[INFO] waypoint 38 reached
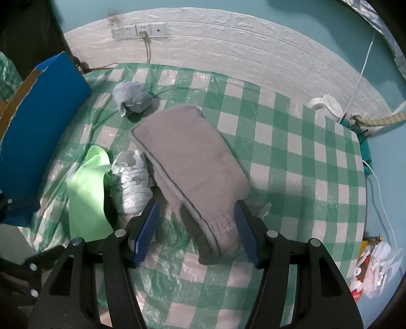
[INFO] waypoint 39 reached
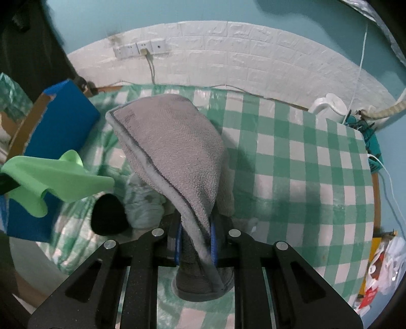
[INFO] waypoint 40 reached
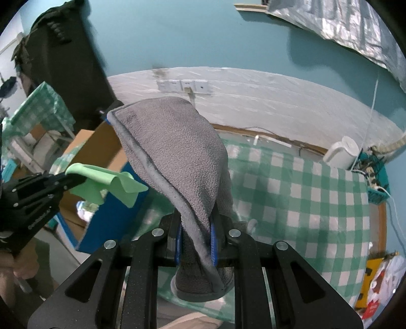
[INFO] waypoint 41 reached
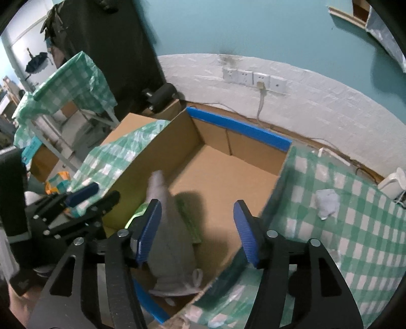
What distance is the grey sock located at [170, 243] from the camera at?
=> The depth is 199mm.
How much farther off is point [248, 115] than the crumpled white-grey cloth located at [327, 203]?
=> Estimated 679mm.
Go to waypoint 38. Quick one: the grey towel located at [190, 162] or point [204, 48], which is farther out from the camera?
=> Point [204, 48] is farther.
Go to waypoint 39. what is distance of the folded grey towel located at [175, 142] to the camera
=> About 118mm.
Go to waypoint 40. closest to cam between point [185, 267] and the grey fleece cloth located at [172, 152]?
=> I'd say point [185, 267].
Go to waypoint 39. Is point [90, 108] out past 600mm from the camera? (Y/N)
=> N.
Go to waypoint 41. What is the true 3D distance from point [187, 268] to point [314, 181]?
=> Looks like 296mm.
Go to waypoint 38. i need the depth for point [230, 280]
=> I'd estimate 150mm.
